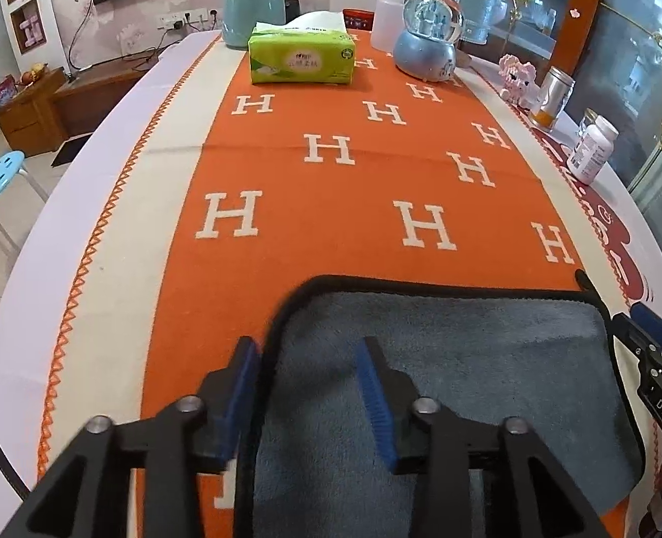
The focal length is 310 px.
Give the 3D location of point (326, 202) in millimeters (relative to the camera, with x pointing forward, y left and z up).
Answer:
(238, 3, 51)

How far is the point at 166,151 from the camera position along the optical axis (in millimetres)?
257

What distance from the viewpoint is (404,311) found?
0.189 m

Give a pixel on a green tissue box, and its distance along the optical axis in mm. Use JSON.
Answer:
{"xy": [299, 59], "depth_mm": 321}

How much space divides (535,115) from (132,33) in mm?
2196

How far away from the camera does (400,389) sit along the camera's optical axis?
9.1 cm

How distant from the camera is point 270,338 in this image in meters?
0.172

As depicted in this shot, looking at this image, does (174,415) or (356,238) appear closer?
(174,415)

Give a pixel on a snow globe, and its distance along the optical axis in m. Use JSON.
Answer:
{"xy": [427, 43], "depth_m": 0.364}

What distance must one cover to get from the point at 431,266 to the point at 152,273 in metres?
0.195

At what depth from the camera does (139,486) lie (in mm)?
114

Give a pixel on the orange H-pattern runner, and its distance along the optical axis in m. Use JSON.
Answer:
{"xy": [331, 187], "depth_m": 0.248}

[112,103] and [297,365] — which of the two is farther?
[112,103]

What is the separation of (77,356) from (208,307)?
0.325ft

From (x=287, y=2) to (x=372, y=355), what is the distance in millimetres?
1819

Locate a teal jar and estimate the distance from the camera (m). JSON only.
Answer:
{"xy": [251, 8], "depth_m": 0.362}

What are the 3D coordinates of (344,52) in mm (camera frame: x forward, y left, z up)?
(320, -23, 266)

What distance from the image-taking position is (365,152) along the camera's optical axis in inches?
11.05

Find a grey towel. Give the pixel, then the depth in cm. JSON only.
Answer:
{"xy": [448, 370], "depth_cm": 16.8}

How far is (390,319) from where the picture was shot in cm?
18.5

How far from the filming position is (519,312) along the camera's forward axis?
0.196 meters
